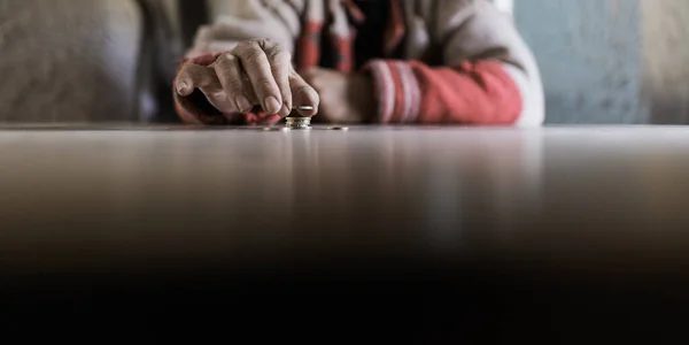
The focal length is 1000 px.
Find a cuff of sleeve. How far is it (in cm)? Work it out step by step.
Location: (395, 91)
Opposite edges: (385, 60), (407, 122)
Apparent size = sqrt((407 - 385)^2 + (122 - 60)^2) = 66 px
Real size: about 7.5 cm
Distance from the camera = focal length * real size / apparent size = 1000 * 7.5 / 66 = 113.6 cm
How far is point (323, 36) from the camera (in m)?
1.437
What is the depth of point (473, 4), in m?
1.408
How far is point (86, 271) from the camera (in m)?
0.326
